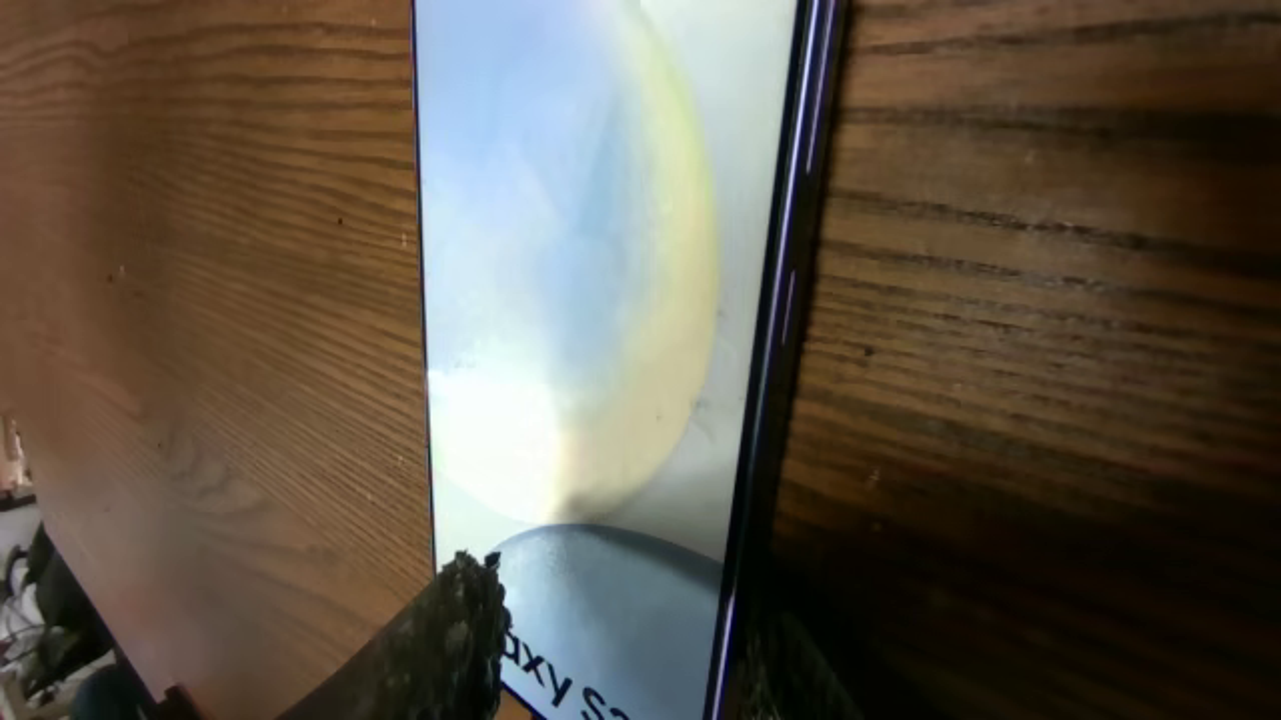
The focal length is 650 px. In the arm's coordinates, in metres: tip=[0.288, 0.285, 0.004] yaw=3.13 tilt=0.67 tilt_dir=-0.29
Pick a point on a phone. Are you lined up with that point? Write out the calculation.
Phone: pixel (625, 113)
Going straight down, the gripper lands at: (669, 567)
Error right in the picture: about -0.009 m
Error up in the picture: about 0.068 m
Picture right, in the arm's axes = (cos(yaw), sin(yaw)) = (cos(3.13), sin(3.13)) = (-1.000, 0.012)
Picture up, in the arm's axes = (-sin(yaw), cos(yaw)) = (-0.012, -1.000)
Move = error right * picture right + error up * picture up = -0.009 * (-1.000, 0.012) + 0.068 * (-0.012, -1.000) = (0.008, -0.068) m
Target = tip + move = (0.288, 0.285) + (0.008, -0.068) = (0.296, 0.217) m
Length of the move = sqrt(0.008^2 + (-0.068)^2) = 0.068 m
Lined up (within 0.02 m)? 0.068 >= 0.02, so no
